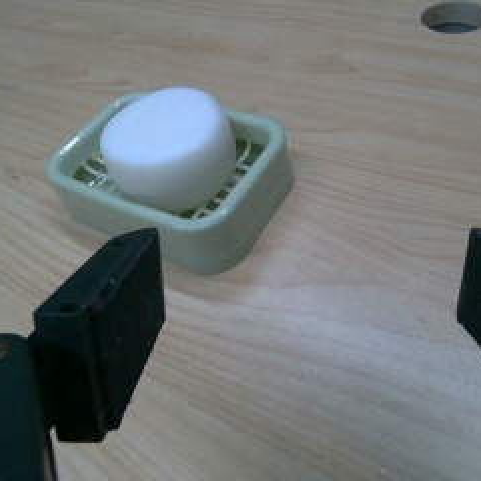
width across the round white soap bar at 169,137 (cm) ... 6
the pale green slatted soap dish at 209,235 distance from the round white soap bar at 169,137 (cm) ... 5
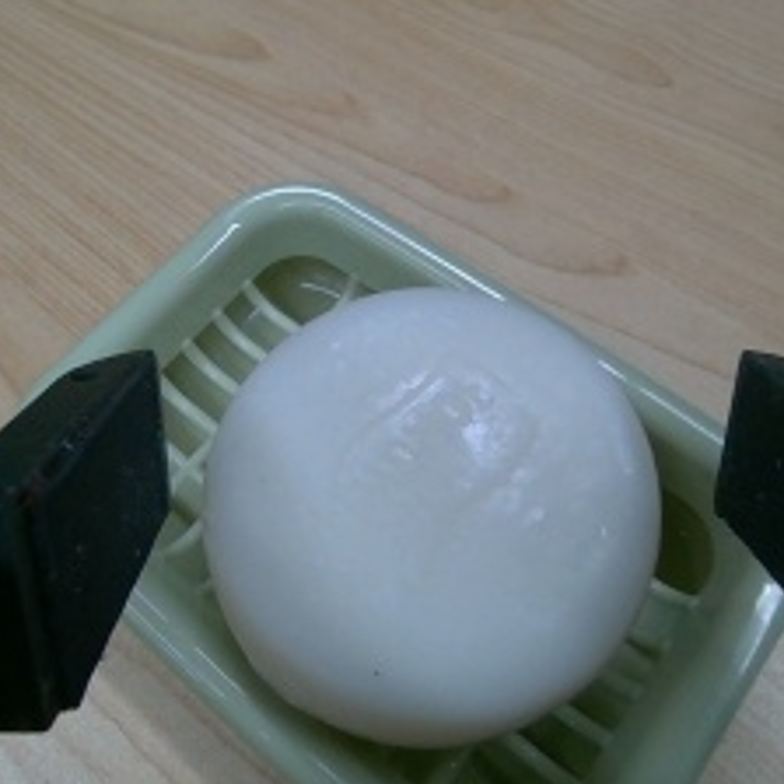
the round white soap bar at 435,491 distance from the pale green slatted soap dish at 295,253 (cm) ... 7
